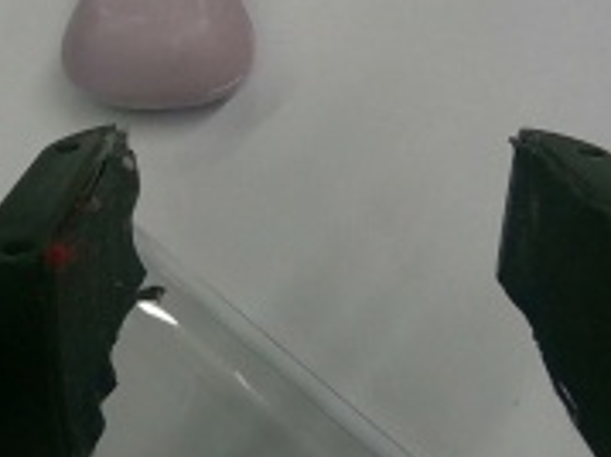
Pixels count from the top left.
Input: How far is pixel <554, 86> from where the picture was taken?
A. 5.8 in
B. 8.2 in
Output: B
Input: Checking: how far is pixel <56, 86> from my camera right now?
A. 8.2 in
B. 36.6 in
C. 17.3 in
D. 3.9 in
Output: A
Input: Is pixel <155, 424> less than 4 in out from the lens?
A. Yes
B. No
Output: B
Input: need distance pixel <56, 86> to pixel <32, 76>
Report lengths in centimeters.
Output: 0.9 cm
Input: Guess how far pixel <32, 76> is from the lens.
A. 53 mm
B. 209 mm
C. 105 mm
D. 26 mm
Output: B
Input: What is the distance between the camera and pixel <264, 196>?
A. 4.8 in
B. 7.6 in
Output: B
